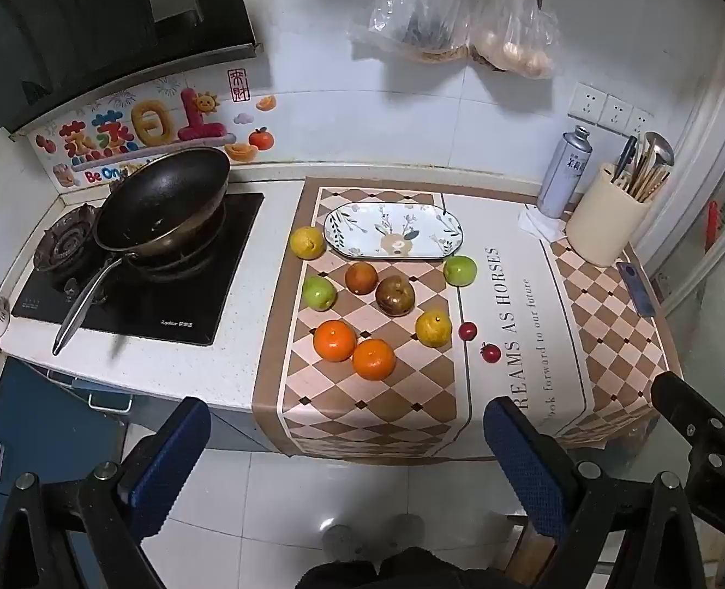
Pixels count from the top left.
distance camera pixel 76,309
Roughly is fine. I'd estimate 38 cm.
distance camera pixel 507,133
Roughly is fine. I'd estimate 66 cm.
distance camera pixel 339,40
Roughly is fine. I'd estimate 51 cm.
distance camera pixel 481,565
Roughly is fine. I'd estimate 86 cm.
